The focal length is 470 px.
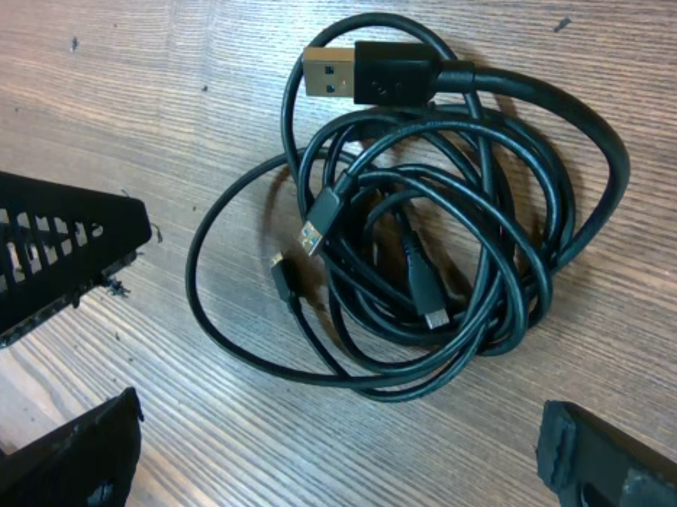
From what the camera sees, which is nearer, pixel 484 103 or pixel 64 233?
pixel 64 233

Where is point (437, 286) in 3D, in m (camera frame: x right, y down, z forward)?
(0.043, 0.014, 0.204)

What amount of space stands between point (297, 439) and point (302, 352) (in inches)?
2.07

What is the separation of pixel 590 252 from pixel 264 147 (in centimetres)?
17.8

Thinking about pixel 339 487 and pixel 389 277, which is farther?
pixel 339 487

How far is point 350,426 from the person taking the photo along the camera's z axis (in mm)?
254

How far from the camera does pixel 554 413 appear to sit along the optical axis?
0.09 meters

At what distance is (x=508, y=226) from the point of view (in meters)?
0.18

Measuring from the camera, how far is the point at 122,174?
346 mm

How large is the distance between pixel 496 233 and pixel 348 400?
4.94 inches

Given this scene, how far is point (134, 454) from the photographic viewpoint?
9.5cm

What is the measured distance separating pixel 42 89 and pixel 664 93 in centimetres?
44.2

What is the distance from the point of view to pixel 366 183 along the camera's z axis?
21.2 centimetres

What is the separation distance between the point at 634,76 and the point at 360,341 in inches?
6.61

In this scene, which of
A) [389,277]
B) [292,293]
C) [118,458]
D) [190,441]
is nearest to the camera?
[118,458]

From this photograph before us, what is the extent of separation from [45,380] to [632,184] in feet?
1.57

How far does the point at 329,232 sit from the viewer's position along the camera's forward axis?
0.20 meters

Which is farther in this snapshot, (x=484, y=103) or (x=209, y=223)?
(x=209, y=223)

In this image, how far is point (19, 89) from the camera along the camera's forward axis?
41.8 cm

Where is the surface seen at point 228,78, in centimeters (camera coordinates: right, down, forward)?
(-6.6, -10.6, 28.4)

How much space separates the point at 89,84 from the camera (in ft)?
1.19

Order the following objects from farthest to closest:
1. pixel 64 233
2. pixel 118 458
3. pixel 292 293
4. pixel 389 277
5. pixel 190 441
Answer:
pixel 190 441
pixel 292 293
pixel 389 277
pixel 64 233
pixel 118 458

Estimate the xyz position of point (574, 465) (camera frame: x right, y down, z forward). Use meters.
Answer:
(0.043, 0.039, 0.084)
